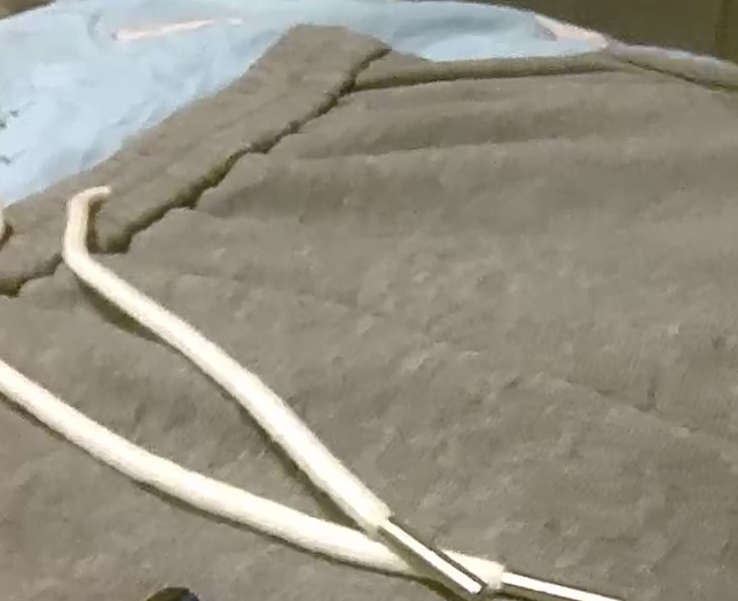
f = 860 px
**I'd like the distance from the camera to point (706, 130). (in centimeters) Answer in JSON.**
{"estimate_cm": 27.8}

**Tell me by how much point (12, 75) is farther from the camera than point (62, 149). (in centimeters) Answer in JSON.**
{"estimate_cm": 6.5}

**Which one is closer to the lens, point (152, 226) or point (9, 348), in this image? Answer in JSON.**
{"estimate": "point (9, 348)"}

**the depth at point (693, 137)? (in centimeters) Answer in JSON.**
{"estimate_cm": 27.2}

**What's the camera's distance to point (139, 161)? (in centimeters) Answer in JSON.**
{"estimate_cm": 28.2}

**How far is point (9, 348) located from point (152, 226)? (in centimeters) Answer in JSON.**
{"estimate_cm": 6.8}

